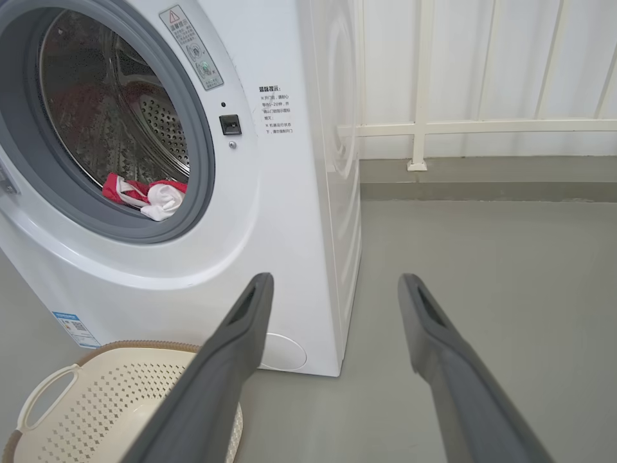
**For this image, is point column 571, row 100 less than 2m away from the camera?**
yes

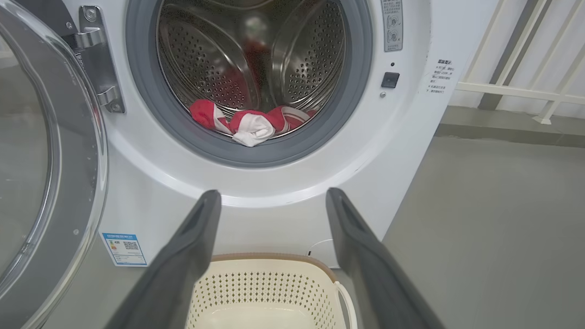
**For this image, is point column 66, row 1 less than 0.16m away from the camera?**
no

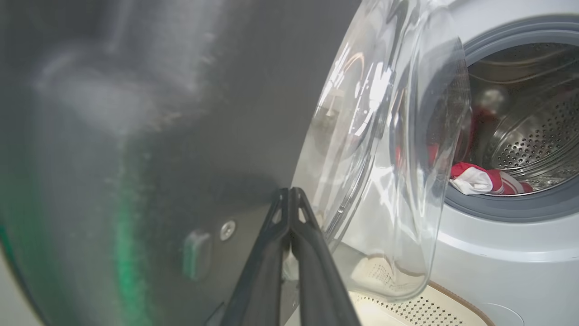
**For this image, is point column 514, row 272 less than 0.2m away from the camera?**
no

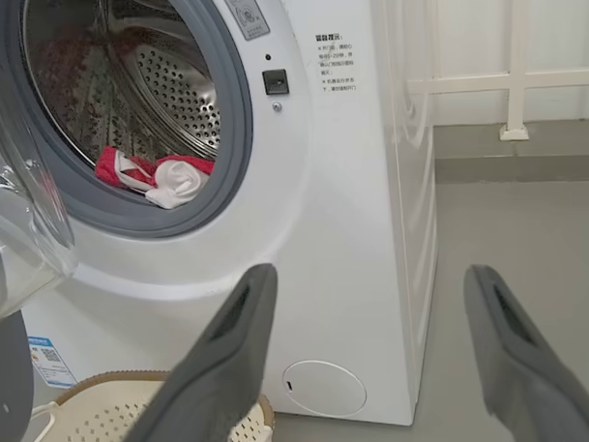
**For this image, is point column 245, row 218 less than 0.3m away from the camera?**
no

